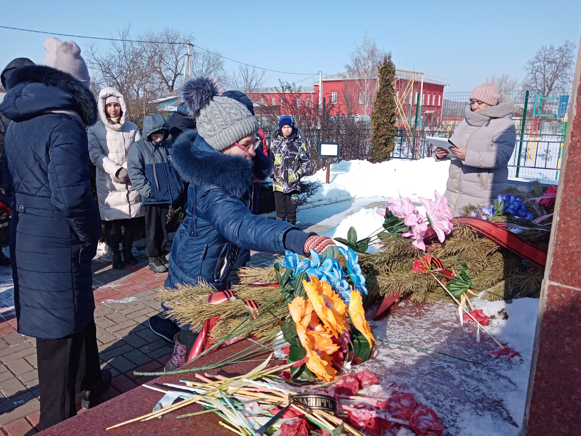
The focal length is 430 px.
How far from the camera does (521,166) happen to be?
12.4 m

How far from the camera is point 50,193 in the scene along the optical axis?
218 centimetres

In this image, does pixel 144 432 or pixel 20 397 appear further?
pixel 20 397

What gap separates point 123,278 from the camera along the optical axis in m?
4.86

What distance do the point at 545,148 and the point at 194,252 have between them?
1418 centimetres

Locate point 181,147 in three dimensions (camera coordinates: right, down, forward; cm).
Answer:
(-54, -35, 212)

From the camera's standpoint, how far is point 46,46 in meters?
3.00

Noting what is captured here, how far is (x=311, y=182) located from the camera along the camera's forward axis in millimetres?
8406

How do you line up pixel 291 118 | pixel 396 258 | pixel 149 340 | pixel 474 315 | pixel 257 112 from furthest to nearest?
pixel 257 112 → pixel 291 118 → pixel 149 340 → pixel 396 258 → pixel 474 315

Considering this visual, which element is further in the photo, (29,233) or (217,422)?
(29,233)

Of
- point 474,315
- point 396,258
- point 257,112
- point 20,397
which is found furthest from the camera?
point 257,112

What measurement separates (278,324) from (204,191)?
74 centimetres

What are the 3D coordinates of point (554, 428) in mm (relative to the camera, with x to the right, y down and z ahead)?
(605, 481, 974)

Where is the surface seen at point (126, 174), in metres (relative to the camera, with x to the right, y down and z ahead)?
(-1.92, -0.51, 4.96)

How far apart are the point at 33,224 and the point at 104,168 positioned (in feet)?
9.77

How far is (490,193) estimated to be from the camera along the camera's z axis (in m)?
3.59

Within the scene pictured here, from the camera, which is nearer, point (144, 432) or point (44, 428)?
point (144, 432)

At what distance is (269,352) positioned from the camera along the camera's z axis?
1511mm

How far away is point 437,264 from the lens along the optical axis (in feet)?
6.46

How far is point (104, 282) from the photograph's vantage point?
186 inches

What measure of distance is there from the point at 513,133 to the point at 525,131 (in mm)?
12281

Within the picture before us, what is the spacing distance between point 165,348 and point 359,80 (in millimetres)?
32295

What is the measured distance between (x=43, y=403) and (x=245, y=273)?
4.44ft
